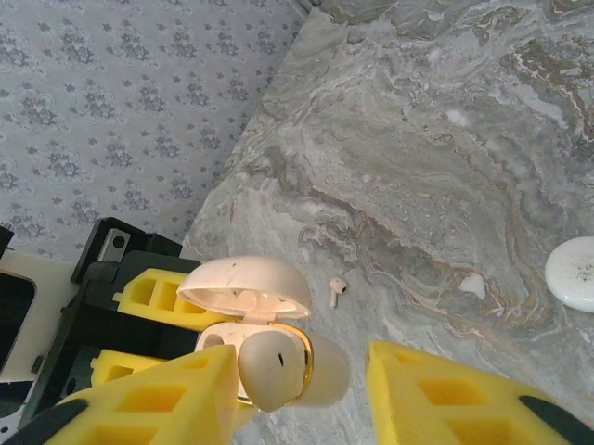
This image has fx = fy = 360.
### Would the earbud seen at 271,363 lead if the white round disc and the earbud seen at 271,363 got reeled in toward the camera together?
Yes

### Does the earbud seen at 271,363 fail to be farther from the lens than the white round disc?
Yes

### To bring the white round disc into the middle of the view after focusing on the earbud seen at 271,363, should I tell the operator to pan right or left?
Right

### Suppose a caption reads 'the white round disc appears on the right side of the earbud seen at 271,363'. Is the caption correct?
Yes

